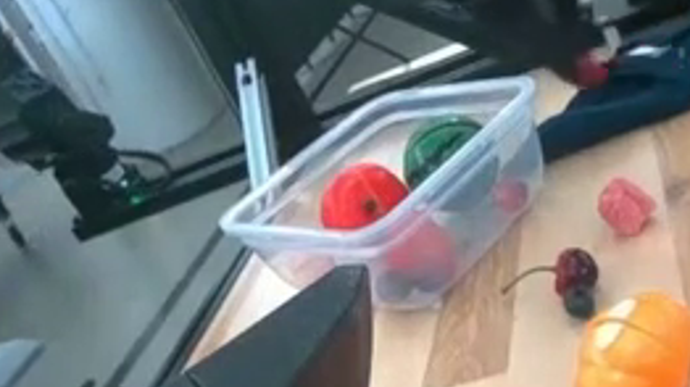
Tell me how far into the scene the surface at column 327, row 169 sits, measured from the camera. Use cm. 62.4 cm
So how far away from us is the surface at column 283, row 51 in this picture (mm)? 813 mm
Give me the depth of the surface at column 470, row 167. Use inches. 19.3 in
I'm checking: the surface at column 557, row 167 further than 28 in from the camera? no
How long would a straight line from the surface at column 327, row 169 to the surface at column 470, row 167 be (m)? 0.157 m
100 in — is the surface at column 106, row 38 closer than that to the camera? no
